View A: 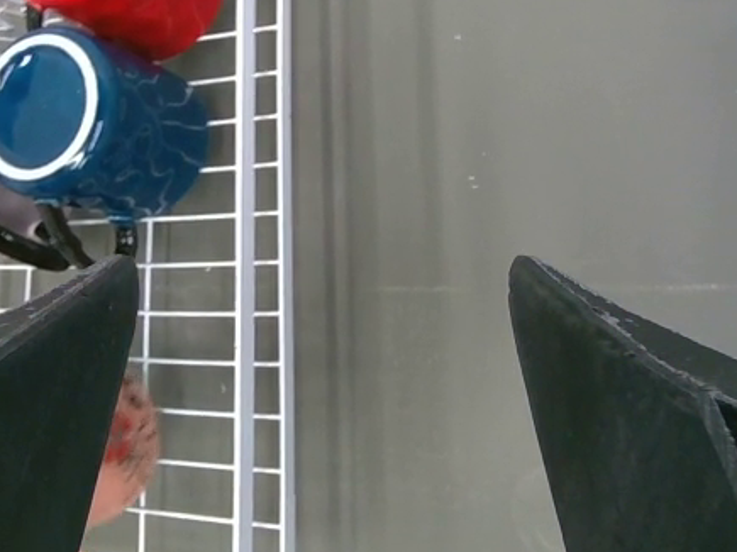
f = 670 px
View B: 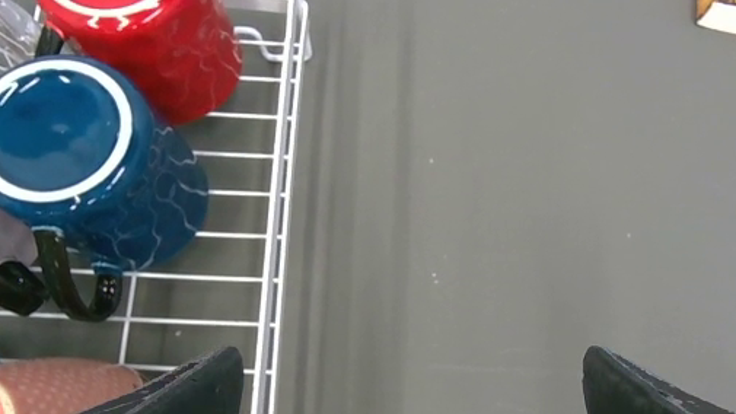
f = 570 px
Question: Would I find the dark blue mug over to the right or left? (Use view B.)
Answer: left

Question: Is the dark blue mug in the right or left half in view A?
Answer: left

